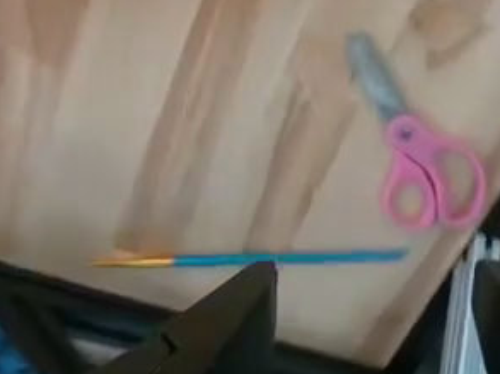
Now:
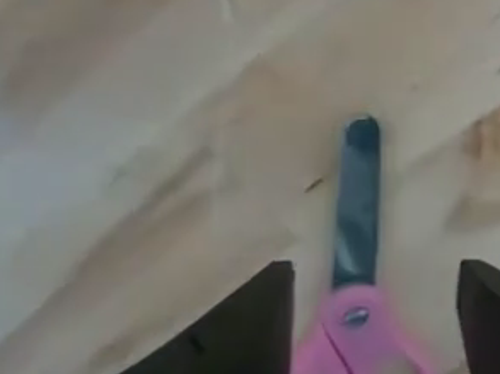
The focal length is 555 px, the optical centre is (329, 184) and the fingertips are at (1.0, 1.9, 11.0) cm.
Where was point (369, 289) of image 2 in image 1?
[405, 116]
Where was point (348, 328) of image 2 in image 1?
[404, 138]
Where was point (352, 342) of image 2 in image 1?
[411, 146]
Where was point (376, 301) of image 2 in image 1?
[408, 116]
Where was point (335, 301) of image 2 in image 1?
[390, 128]
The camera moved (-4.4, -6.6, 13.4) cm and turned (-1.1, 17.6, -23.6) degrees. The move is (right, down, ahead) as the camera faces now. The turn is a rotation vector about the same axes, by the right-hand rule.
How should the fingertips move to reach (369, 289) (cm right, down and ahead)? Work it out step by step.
Same point in image 1: (405, 116)
Lens distortion: small
Without the rotation = (405, 116) rotated by (1.1, -17.6, 23.6) degrees = (261, 107)
Parallax in y = 107 - 289 = -182 px
Pixels from centre = 107 - 184 = -77 px
Depth = (focal length · move down - pixels from centre · move ahead) / parallax = (555 · (-6.6) - (-77) · 13.4) / (-182) = (-3663 - (-1031.8)) / (-182) = -2631.2 / (-182) = 14.5 cm
Right of the camera = (x - centre x) · depth / focal length = (369 - 329) · 14.5 / 555 = 1.0 cm
Down from the camera = (y - centre y) · depth / focal length = (289 - 184) · 14.5 / 555 = 2.7 cm
Offset = (right, down, depth) - fingertips = (1.0, 2.7, 14.5) - (1.0, 1.9, 11.0) = (0.0, 0.8, 3.5) cm
Would the fingertips close on that exact spot? no
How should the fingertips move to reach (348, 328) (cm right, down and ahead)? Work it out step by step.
Same point in image 1: (404, 138)
Lens distortion: small
Without the rotation = (404, 138) rotated by (1.1, -17.6, 23.6) degrees = (251, 126)
Parallax in y = 126 - 328 = -202 px
Pixels from centre = 126 - 184 = -58 px
Depth = (focal length · move down - pixels from centre · move ahead) / parallax = (555 · (-6.6) - (-58) · 13.4) / (-202) = (-3663 - (-777.2)) / (-202) = -2885.8 / (-202) = 14.3 cm
Right of the camera = (x - centre x) · depth / focal length = (348 - 329) · 14.3 / 555 = 0.5 cm
Down from the camera = (y - centre y) · depth / focal length = (328 - 184) · 14.3 / 555 = 3.7 cm
Offset = (right, down, depth) - fingertips = (0.5, 3.7, 14.3) - (1.0, 1.9, 11.0) = (-0.5, 1.8, 3.3) cm
Would the fingertips close on that exact spot? no
